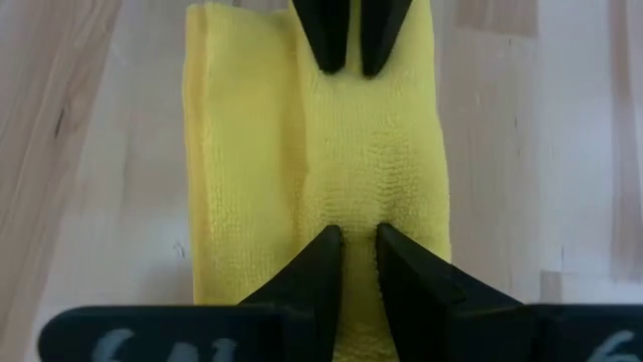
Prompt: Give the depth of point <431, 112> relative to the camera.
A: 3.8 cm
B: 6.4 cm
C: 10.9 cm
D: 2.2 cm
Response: C

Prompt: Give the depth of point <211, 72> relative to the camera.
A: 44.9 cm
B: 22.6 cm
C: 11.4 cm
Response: C

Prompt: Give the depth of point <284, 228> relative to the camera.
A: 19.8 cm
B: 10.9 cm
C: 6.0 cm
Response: B

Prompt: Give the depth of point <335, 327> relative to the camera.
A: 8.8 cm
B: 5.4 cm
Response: A

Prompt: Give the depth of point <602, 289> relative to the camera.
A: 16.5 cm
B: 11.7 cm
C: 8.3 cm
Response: B

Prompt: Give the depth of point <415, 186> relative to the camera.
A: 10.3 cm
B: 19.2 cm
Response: A

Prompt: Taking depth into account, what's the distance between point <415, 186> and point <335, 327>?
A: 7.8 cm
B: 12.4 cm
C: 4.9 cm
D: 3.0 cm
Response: C

